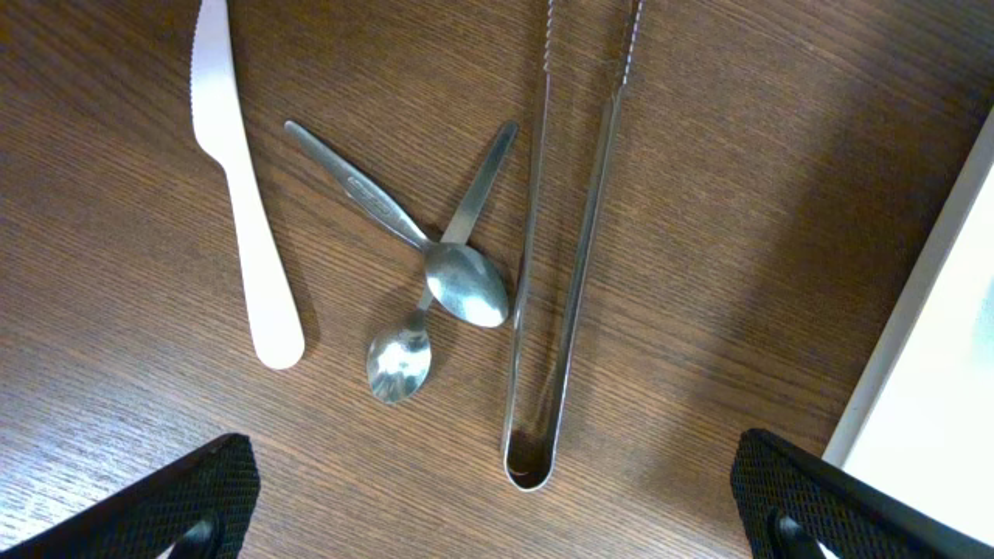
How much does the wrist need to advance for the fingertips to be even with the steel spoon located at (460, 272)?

The steel spoon located at (460, 272) is 12.9 centimeters ahead.

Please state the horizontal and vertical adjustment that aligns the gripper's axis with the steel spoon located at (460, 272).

In the end effector's frame, pointing the fingers straight at the steel spoon located at (460, 272) calls for a shift of 1.6 centimeters left and 2.1 centimeters down.

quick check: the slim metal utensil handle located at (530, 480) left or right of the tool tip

Hmm, right.

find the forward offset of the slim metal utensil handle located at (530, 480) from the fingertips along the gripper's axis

It's 9.5 centimeters.

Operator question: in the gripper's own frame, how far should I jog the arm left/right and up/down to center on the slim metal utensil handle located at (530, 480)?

Aligning the claw with the slim metal utensil handle located at (530, 480) in the end effector's frame takes 1.5 centimeters right and 11.0 centimeters down.

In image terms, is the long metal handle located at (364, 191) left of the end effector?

yes

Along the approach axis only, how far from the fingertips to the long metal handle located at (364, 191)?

Estimated 15.3 centimeters.

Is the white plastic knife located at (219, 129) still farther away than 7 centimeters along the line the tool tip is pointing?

yes

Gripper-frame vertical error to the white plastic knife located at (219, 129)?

The up/down offset of the white plastic knife located at (219, 129) from the tool axis, in the end effector's frame, is 3.4 centimeters up.

